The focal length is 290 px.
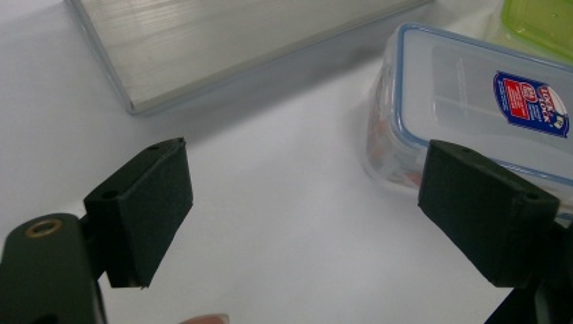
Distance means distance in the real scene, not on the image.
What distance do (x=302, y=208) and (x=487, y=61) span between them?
7.17 inches

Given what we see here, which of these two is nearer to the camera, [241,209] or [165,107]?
[241,209]

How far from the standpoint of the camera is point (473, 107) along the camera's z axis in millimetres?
198

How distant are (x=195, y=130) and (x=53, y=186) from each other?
0.104 metres

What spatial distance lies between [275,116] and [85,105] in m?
0.152

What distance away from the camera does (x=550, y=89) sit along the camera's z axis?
217 mm

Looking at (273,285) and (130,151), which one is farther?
(130,151)

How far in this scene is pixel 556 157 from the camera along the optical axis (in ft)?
0.619

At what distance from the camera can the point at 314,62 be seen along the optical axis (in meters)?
0.294

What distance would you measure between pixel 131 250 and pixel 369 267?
0.581 ft

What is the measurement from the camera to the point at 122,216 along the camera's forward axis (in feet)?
0.221

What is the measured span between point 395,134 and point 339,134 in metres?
0.081

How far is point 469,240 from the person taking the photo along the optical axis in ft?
0.272

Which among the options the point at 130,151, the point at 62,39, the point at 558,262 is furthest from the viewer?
the point at 62,39

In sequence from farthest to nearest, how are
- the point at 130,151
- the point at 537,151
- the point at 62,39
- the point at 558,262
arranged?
1. the point at 62,39
2. the point at 130,151
3. the point at 537,151
4. the point at 558,262

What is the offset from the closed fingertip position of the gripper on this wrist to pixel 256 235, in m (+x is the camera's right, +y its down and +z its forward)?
(-0.026, 0.056, 0.099)

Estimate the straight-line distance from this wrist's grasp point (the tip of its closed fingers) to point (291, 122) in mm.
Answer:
152

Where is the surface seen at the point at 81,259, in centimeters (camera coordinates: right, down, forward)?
(-4.0, 1.9, 5.7)

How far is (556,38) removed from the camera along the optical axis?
294 mm

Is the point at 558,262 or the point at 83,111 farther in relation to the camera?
the point at 83,111

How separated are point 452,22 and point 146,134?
378 millimetres

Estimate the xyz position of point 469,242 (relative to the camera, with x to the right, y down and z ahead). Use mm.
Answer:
(52, 23, 83)

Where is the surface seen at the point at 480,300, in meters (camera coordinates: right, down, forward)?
(0.140, 0.100, 0.210)

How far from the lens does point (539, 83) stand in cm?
21.9

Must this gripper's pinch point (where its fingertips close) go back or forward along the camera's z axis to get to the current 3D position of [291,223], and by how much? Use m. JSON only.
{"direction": "forward", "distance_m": 0.107}

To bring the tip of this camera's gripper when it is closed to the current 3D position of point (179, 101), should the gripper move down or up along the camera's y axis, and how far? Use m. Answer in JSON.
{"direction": "up", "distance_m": 0.047}

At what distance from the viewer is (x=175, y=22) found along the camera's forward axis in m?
0.270
